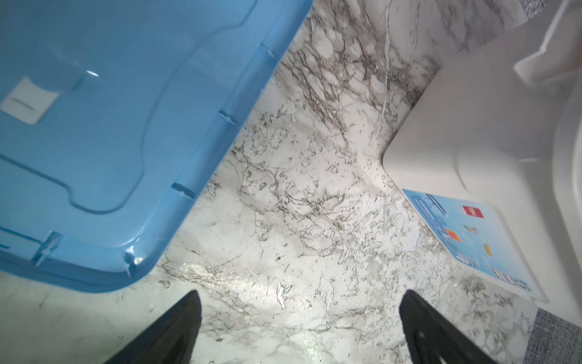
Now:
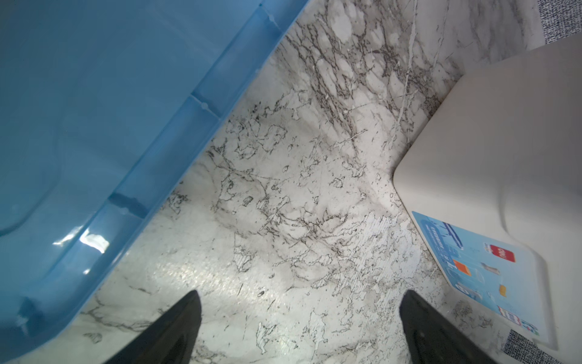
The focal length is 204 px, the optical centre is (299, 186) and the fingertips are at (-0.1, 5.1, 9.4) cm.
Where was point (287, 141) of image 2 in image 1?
[288, 139]
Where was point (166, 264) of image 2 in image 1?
[209, 233]
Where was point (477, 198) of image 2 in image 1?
[440, 164]
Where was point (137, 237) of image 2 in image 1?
[189, 212]
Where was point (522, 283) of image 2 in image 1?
[497, 237]
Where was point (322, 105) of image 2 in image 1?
[314, 109]
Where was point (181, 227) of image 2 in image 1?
[217, 206]
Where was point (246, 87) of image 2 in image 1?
[255, 102]
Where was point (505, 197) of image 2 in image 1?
[458, 161]
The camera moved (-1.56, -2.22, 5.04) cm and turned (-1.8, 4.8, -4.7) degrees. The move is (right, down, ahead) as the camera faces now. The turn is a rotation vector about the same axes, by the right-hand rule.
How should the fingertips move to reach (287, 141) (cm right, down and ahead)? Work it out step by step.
In image 1: (288, 139)
Lens distortion: small
Corrected for the turn = (288, 139) rotated by (1.8, -4.8, 4.7) degrees = (275, 130)
Disparity in x = 275 − 287 = -12 px
Pixels from centre = 275 − 299 = -24 px
Depth = (focal length × move right − pixels from centre × move ahead) ÷ disparity = (204 × (-1.56) − (-24) × 5.04) ÷ (-12) = (-318.24 − (-120.96)) ÷ (-12) = -197.28 ÷ (-12) = 16.4 cm
Right of the camera ≈ -1.0 cm
Down from the camera ≈ -3.4 cm
From the fingertips = (right, down, depth) − fingertips = (-1.0, -3.4, 16.4) − (-0.1, 5.1, 9.4) = (-0.9, -8.5, 7.0) cm
Between the fingers? no
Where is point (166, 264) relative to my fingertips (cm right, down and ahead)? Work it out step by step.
In image 1: (209, 233)
Lens distortion: small
Corrected for the turn = (209, 233) rotated by (1.8, -4.8, 4.7) degrees = (185, 220)
Disparity in y = 220 − 264 = -44 px
Pixels from centre = 220 − 186 = 34 px
Depth = (focal length × move down − pixels from centre × move ahead) ÷ disparity = (204 × (-2.22) − 34 × 5.04) ÷ (-44) = (-452.88 − 171.36) ÷ (-44) = -624.24 ÷ (-44) = 14.2 cm
Right of the camera ≈ -9.3 cm
Down from the camera ≈ 5.1 cm
From the fingertips = (right, down, depth) − fingertips = (-9.3, 5.1, 14.2) − (-0.1, 5.1, 9.4) = (-9.2, 0.0, 4.8) cm
Between the fingers? no
